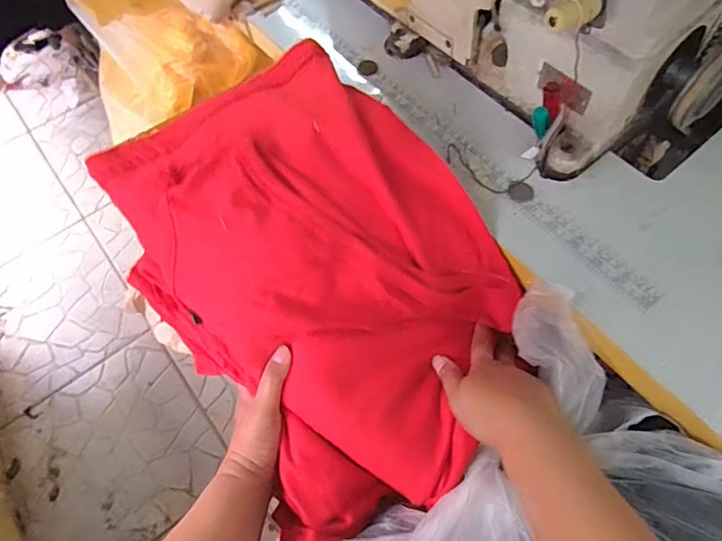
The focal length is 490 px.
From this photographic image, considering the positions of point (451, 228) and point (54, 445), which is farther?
point (54, 445)

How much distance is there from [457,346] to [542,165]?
195 mm

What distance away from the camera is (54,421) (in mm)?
1156

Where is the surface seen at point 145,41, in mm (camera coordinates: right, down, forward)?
(-395, -420, 938)

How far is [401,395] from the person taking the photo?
421 millimetres

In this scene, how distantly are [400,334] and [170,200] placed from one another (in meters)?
0.222

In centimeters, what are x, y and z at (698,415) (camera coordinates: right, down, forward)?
(25.3, 10.9, 35.2)

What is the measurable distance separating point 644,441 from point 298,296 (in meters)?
0.292

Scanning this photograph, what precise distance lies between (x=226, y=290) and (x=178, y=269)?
42 millimetres

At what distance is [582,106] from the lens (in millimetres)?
432

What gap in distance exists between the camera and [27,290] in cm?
133.0

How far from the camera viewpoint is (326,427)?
409 mm

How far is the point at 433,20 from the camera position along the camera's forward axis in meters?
0.504

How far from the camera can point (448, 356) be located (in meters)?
0.464

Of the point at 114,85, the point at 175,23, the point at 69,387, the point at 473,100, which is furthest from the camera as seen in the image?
the point at 69,387

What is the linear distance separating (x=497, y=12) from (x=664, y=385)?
1.162ft

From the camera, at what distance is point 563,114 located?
1.495ft

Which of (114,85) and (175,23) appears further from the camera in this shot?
(114,85)

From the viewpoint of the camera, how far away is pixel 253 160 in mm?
389

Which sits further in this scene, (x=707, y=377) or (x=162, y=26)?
(x=162, y=26)

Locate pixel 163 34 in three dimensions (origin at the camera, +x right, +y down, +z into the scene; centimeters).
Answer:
(-36.2, -43.5, 93.8)

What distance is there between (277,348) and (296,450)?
8.6 cm

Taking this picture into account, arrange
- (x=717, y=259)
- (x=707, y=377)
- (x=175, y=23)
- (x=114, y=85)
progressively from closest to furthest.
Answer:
(x=707, y=377) → (x=717, y=259) → (x=175, y=23) → (x=114, y=85)
